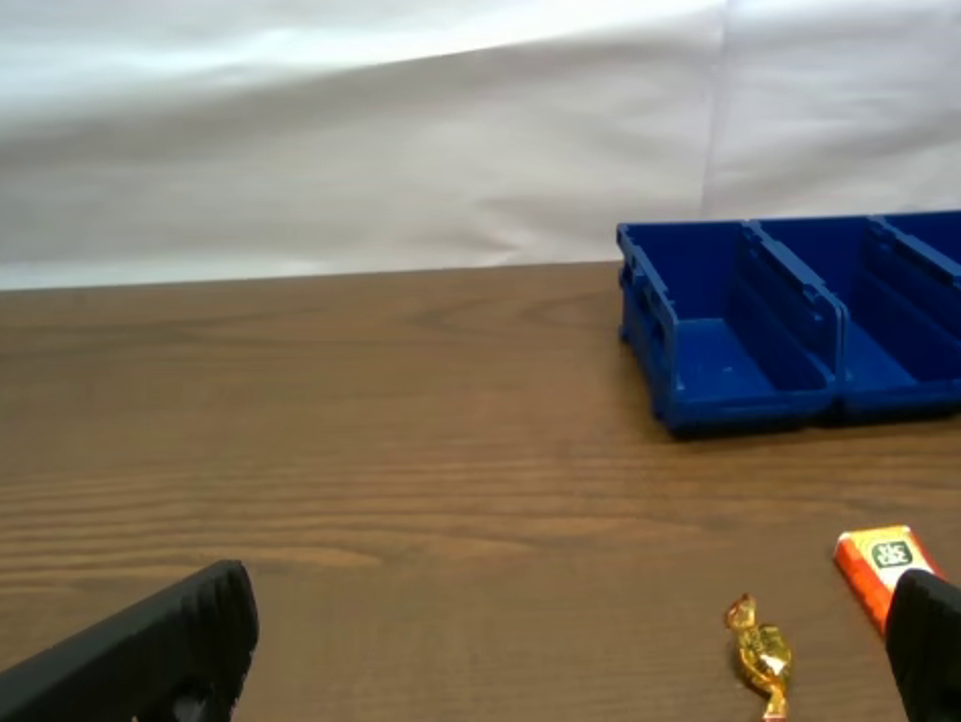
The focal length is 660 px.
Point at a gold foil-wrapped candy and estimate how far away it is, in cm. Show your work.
Location: (763, 647)
Edges: (743, 668), (791, 653)
Apparent size = √((791 − 743)² + (668 − 653)²) = 50 px
Actual size ≈ 2.0 cm
Distance = focal length × actual size ÷ apparent size = 660 × 2.0 ÷ 50 = 26.4 cm
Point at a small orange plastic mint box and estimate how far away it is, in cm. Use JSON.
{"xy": [880, 550], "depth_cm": 30.0}
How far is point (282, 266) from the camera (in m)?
0.586
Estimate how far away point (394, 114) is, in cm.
52.8
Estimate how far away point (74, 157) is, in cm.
52.5
